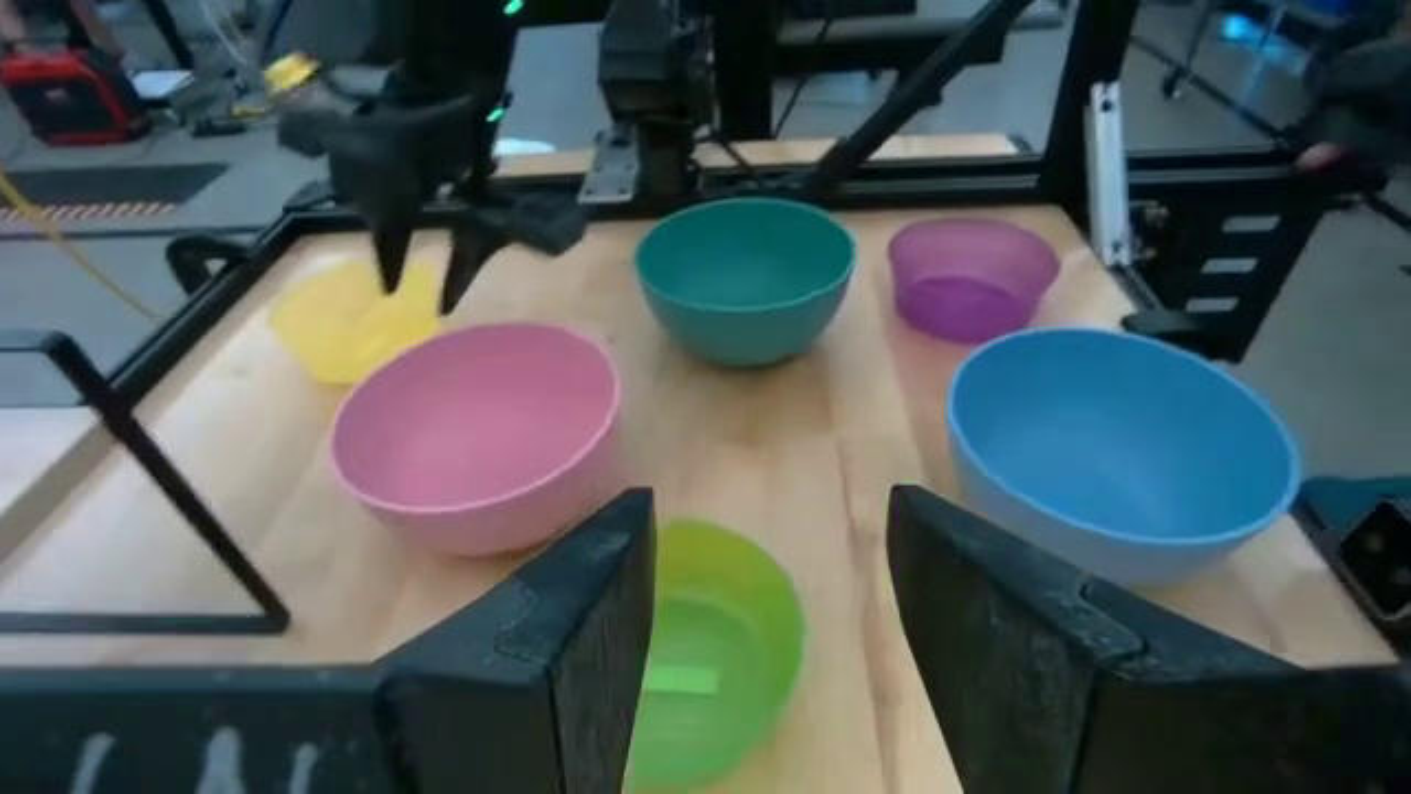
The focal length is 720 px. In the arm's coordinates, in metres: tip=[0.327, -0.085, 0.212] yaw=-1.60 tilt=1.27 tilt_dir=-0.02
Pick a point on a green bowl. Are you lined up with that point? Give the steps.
Green bowl: pixel (728, 629)
Spot straight below the gripper: below the picture
Error right in the picture ≈ -0.010 m
Error up in the picture ≈ 0.127 m
Picture right, in the arm's axes = (cos(yaw), sin(yaw)) = (cos(-1.60), sin(-1.60)) = (-0.029, -1.000)
Picture up, in the arm's axes = (-sin(yaw), cos(yaw)) = (1.000, -0.029)
Move = error right · picture right + error up · picture up = -0.010 · (-0.029, -1.000) + 0.127 · (1.000, -0.029) = (0.127, 0.006) m
Goal = tip + move = (0.327, -0.085) + (0.127, 0.006) = (0.454, -0.079) m
Distance to move = √(0.127² + 0.006²) = 0.127 m
Lined up (within 0.02 m)? 0.127 ≥ 0.02, so no
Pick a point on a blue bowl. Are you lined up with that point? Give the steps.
Blue bowl: pixel (1125, 455)
Spot straight below the gripper: below the picture
Error right in the picture ≈ 0.206 m
Error up in the picture ≈ 0.213 m
Picture right, in the arm's axes = (cos(yaw), sin(yaw)) = (cos(-1.60), sin(-1.60)) = (-0.029, -1.000)
Picture up, in the arm's axes = (-sin(yaw), cos(yaw)) = (1.000, -0.029)
Move = error right · picture right + error up · picture up = 0.206 · (-0.029, -1.000) + 0.213 · (1.000, -0.029) = (0.207, -0.212) m
Goal = tip + move = (0.327, -0.085) + (0.207, -0.212) = (0.534, -0.297) m
Distance to move = √(0.207² + (-0.212)²) = 0.296 m
Lined up (within 0.02 m)? 0.296 ≥ 0.02, so no
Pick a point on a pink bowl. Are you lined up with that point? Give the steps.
Pink bowl: pixel (477, 459)
Spot straight below the gripper: below the picture
Error right in the picture ≈ -0.153 m
Error up in the picture ≈ 0.234 m
Picture right, in the arm's axes = (cos(yaw), sin(yaw)) = (cos(-1.60), sin(-1.60)) = (-0.029, -1.000)
Picture up, in the arm's axes = (-sin(yaw), cos(yaw)) = (1.000, -0.029)
Move = error right · picture right + error up · picture up = -0.153 · (-0.029, -1.000) + 0.234 · (1.000, -0.029) = (0.238, 0.146) m
Goal = tip + move = (0.327, -0.085) + (0.238, 0.146) = (0.565, 0.061) m
Distance to move = √(0.238² + 0.146²) = 0.279 m
Lined up (within 0.02 m)? 0.279 ≥ 0.02, so no
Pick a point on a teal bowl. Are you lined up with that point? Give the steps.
Teal bowl: pixel (746, 256)
Spot straight below the gripper: below the picture
Error right in the picture ≈ 0.009 m
Error up in the picture ≈ 0.415 m
Picture right, in the arm's axes = (cos(yaw), sin(yaw)) = (cos(-1.60), sin(-1.60)) = (-0.029, -1.000)
Picture up, in the arm's axes = (-sin(yaw), cos(yaw)) = (1.000, -0.029)
Move = error right · picture right + error up · picture up = 0.009 · (-0.029, -1.000) + 0.415 · (1.000, -0.029) = (0.415, -0.021) m
Goal = tip + move = (0.327, -0.085) + (0.415, -0.021) = (0.742, -0.106) m
Distance to move = √(0.415² + (-0.021)²) = 0.416 m
Lined up (within 0.02 m)? 0.416 ≥ 0.02, so no
